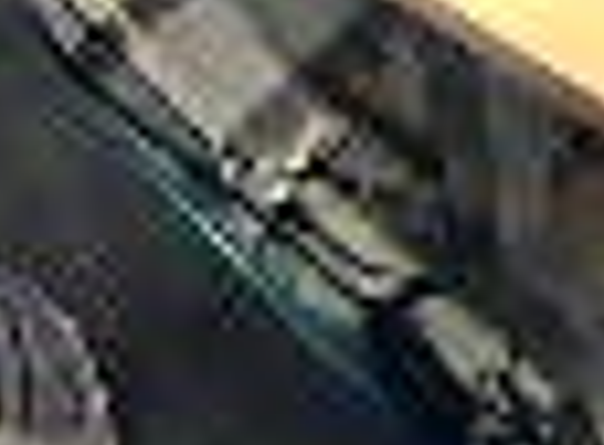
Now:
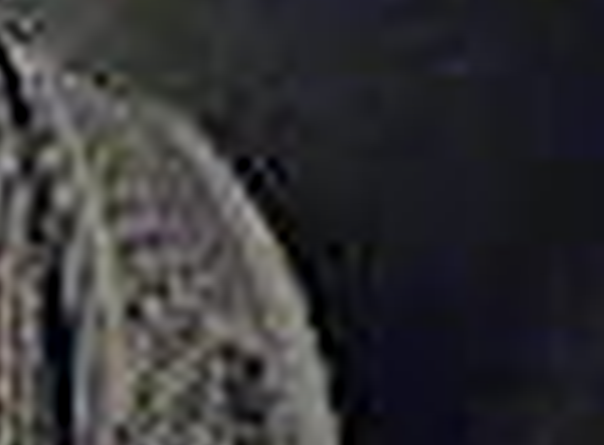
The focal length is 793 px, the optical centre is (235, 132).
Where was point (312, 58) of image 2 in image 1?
[94, 276]
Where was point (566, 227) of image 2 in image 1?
[181, 366]
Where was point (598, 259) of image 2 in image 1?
[191, 380]
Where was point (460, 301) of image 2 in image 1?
[138, 391]
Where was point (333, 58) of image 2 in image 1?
[103, 278]
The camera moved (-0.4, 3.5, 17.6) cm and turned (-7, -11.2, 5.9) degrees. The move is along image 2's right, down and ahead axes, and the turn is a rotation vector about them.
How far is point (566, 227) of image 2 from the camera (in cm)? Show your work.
Same point in image 1: (181, 366)
Lens distortion: too large to triangulate
Depth by eye ≈ 10.7 cm
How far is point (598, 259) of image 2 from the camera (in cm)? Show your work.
Same point in image 1: (191, 380)
Lens distortion: too large to triangulate
Depth by eye ≈ 10.3 cm
